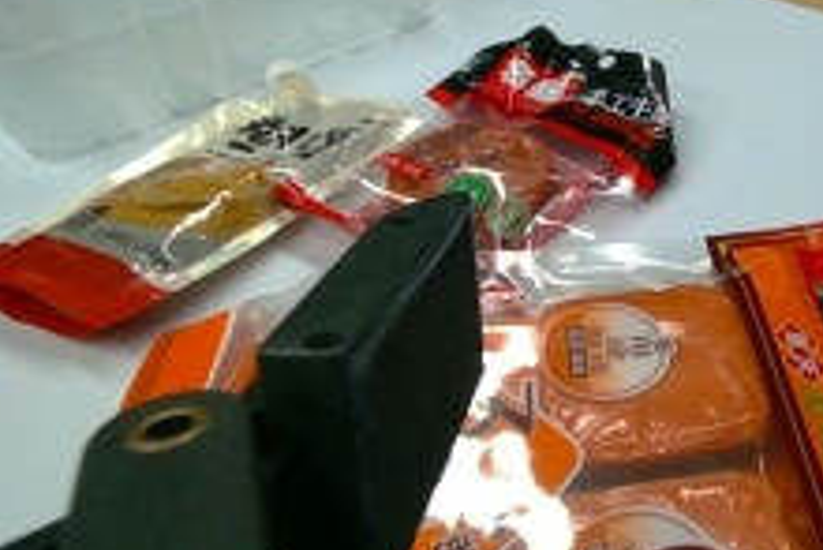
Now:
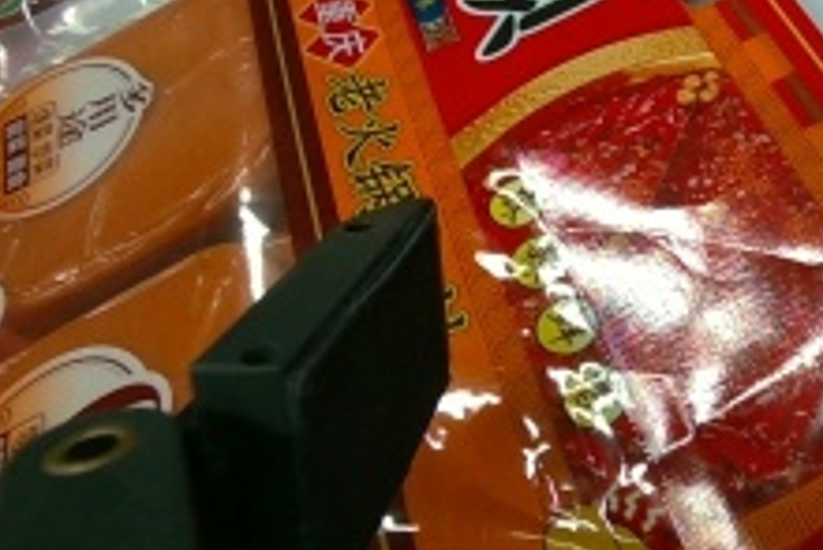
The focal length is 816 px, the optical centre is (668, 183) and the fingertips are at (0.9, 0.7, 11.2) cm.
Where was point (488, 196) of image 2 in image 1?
out of view
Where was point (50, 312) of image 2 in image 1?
[620, 471]
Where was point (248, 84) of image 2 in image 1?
[747, 369]
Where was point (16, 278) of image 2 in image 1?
[588, 439]
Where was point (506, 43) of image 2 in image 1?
out of view
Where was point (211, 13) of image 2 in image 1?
[707, 308]
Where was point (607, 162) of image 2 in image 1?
out of view
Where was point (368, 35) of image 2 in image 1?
[820, 365]
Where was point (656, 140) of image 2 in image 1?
out of view
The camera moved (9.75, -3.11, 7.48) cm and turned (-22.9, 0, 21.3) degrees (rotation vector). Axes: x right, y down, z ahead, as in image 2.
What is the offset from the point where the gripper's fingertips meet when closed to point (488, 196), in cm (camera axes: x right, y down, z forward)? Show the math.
Same point in image 1: out of view, so can't triangulate
Depth ≈ 12.7 cm
Right of the camera = (x − centre x) × depth ÷ focal length = (488 − 668) × 12.7 ÷ 816 = -2.8 cm
Down from the camera = (y − centre y) × depth ÷ focal length = (196 − 183) × 12.7 ÷ 816 = 0.2 cm
From the fingertips = (right, down, depth) − fingertips = (-2.8, 0.2, 12.7) − (0.9, 0.7, 11.2) = (-3.7, -0.5, 1.5) cm
Would the fingertips close on that exact spot? no
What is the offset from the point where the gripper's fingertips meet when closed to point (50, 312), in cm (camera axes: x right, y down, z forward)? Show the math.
Same point in image 1: (620, 471)
Lens distortion: small
Corrected for the turn = (620, 471) rotated by (22.9, 0, -21.3) degrees = (666, 139)
Parallax in x = 666 − 50 = 616 px
Pixels from centre = 666 − 668 = -2 px
Depth = (focal length × move right − pixels from centre × move ahead) ÷ parallax = (816 × 9.75 − (-2) × 7.48) ÷ 616 = (7956 − (-14.96)) ÷ 616 = 7970.96 ÷ 616 = 12.9 cm
Right of the camera ≈ -9.9 cm
Down from the camera ≈ 2.1 cm
From the fingertips = (right, down, depth) − fingertips = (-9.9, 2.1, 12.9) − (0.9, 0.7, 11.2) = (-10.8, 1.4, 1.7) cm
Would the fingertips close on that exact spot? no
